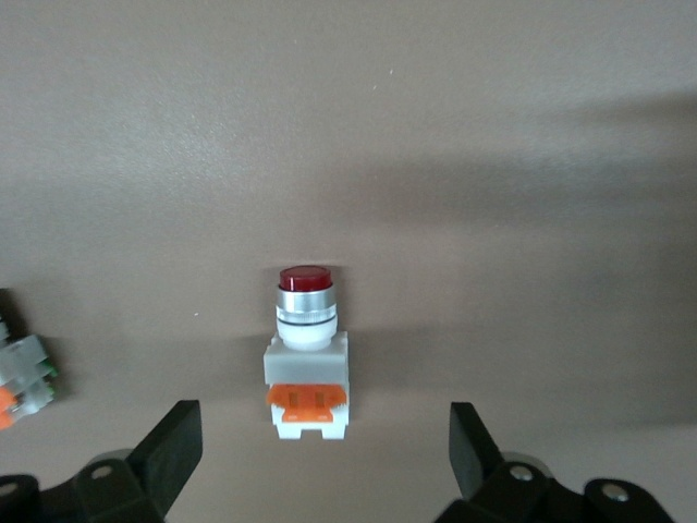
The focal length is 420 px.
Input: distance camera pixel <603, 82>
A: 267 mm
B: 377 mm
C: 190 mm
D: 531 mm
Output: C
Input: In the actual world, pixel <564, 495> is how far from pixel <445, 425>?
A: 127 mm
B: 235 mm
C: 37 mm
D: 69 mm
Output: A
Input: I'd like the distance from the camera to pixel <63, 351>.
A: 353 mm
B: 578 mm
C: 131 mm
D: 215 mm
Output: D
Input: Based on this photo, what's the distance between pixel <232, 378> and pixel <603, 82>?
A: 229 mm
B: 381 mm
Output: A
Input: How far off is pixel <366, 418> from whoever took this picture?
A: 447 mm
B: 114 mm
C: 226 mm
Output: C
